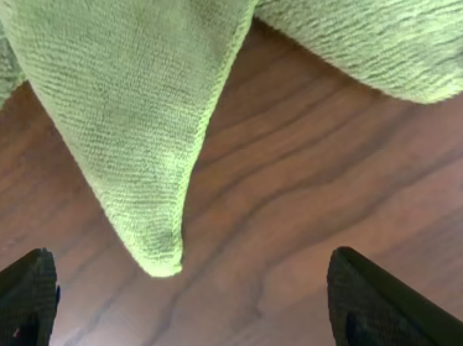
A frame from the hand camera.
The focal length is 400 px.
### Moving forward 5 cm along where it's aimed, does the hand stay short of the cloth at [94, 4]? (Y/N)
Y.

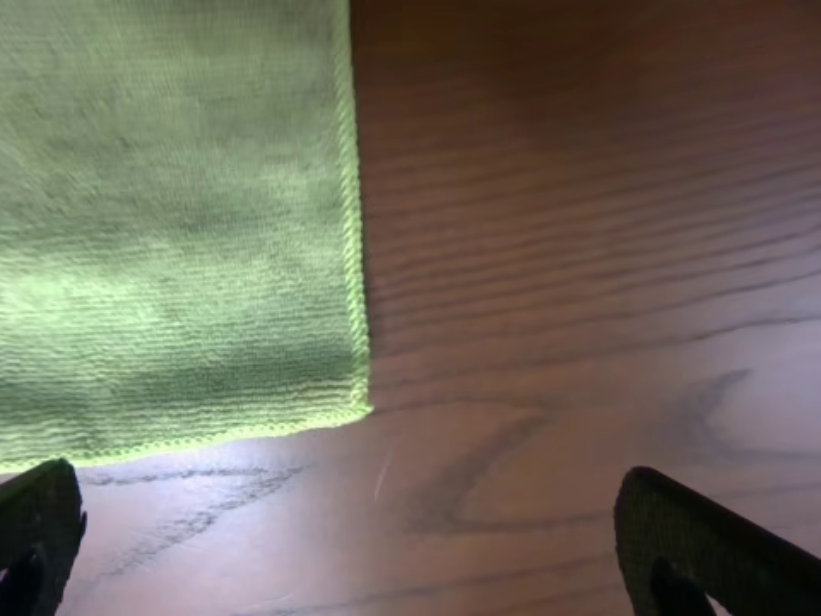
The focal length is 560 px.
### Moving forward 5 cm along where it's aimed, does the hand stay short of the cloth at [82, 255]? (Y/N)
Y.

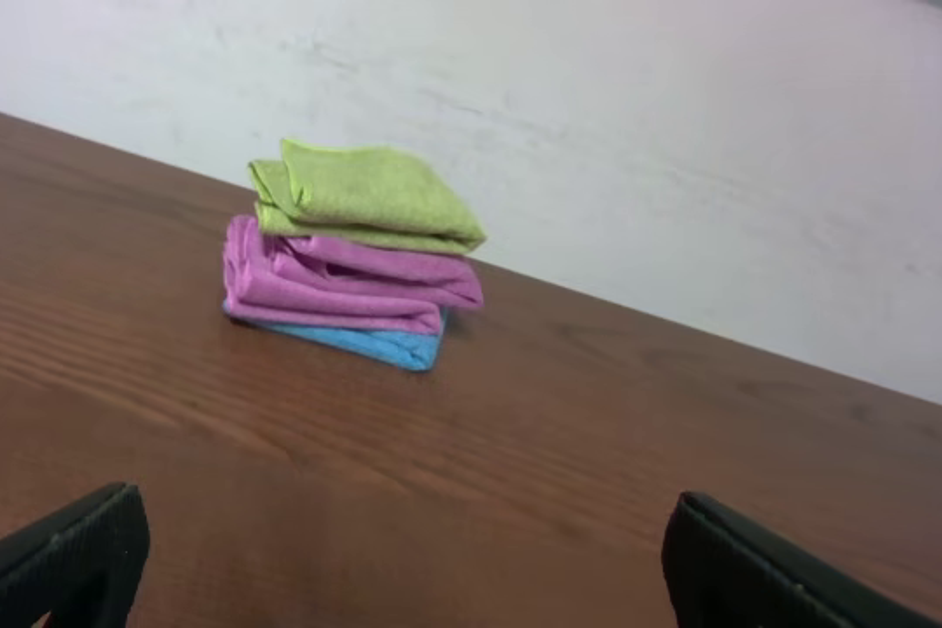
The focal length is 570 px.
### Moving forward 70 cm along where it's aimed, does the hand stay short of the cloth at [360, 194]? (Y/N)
N.

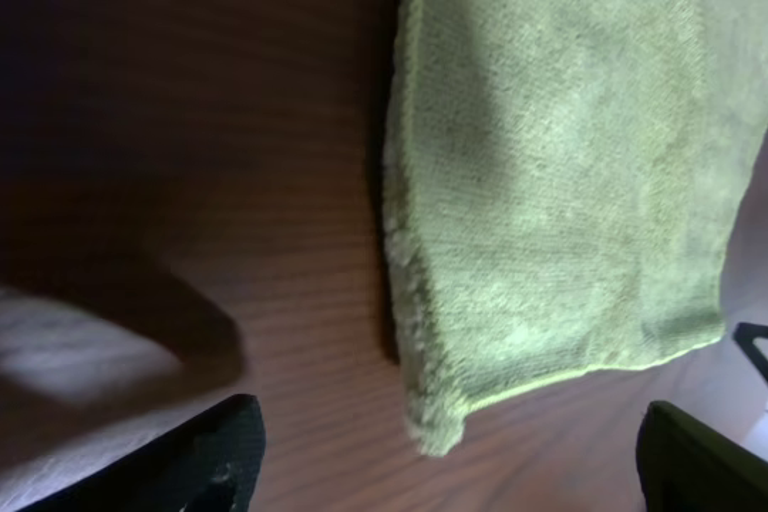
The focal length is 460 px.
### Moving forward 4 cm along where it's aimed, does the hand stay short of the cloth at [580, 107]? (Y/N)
Y.

